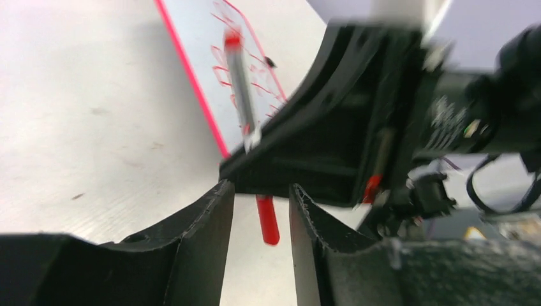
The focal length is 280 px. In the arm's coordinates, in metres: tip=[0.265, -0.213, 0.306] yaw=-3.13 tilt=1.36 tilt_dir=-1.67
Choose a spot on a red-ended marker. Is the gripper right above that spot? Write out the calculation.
Red-ended marker: at (251, 129)
Where the gripper would land: (246, 195)
Offset right in the picture: about -0.008 m
Offset up in the picture: about 0.033 m
Picture right, in the arm's axes = (cos(yaw), sin(yaw)) = (cos(-3.13), sin(-3.13)) = (-1.000, -0.012)
Picture up, in the arm's axes = (-sin(yaw), cos(yaw)) = (0.012, -1.000)
Move = offset right * picture right + offset up * picture up = -0.008 * (-1.000, -0.012) + 0.033 * (0.012, -1.000) = (0.008, -0.033) m
Goal = tip + move = (0.265, -0.213) + (0.008, -0.033) = (0.273, -0.246) m
Distance to move = sqrt(0.008^2 + (-0.033)^2) = 0.034 m
Lined up (within 0.02 m)? 0.034 >= 0.02, so no
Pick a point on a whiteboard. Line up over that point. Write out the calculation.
Whiteboard: at (198, 19)
Where the gripper would land: (246, 195)
Offset right in the picture: about -0.030 m
Offset up in the picture: about 0.284 m
Picture right, in the arm's axes = (cos(yaw), sin(yaw)) = (cos(-3.13), sin(-3.13)) = (-1.000, -0.012)
Picture up, in the arm's axes = (-sin(yaw), cos(yaw)) = (0.012, -1.000)
Move = offset right * picture right + offset up * picture up = -0.030 * (-1.000, -0.012) + 0.284 * (0.012, -1.000) = (0.033, -0.284) m
Goal = tip + move = (0.265, -0.213) + (0.033, -0.284) = (0.298, -0.497) m
Distance to move = sqrt(0.033^2 + (-0.284)^2) = 0.286 m
Lined up already (within 0.02 m)? 0.286 >= 0.02, so no
